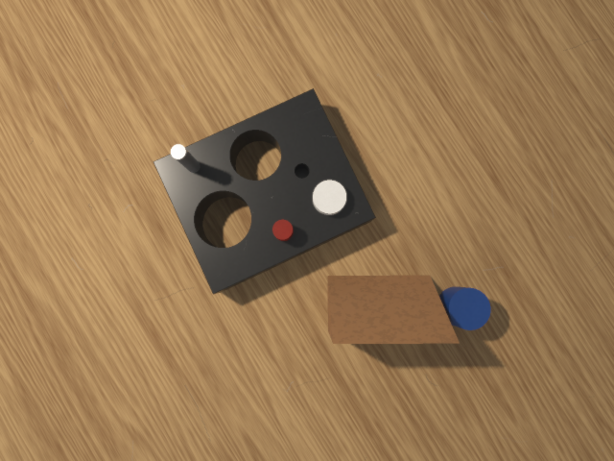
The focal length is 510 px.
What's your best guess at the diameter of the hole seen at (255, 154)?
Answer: 35mm
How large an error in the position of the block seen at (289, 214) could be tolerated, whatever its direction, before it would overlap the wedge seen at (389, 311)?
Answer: 22mm
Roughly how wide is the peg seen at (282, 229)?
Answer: 13mm
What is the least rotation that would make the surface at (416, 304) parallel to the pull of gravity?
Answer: 30 deg
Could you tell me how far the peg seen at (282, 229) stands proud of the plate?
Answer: 16mm
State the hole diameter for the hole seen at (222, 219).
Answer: 38mm
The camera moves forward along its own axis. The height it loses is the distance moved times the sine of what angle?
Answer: 85 deg
